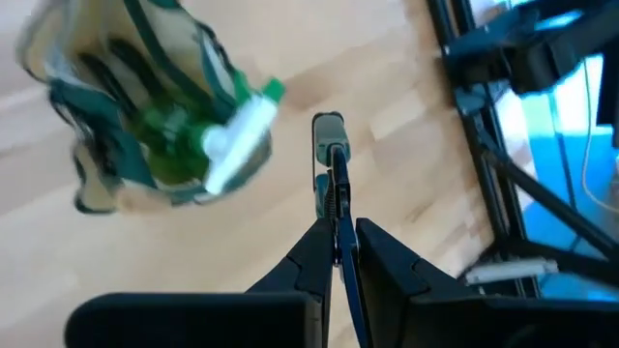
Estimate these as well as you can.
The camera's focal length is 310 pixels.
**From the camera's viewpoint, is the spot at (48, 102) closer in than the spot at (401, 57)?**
yes

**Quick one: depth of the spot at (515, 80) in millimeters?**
443 mm

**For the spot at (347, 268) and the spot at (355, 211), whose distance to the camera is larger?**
the spot at (355, 211)

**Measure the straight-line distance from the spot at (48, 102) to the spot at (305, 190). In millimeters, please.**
296 mm

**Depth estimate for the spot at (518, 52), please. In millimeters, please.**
424 mm

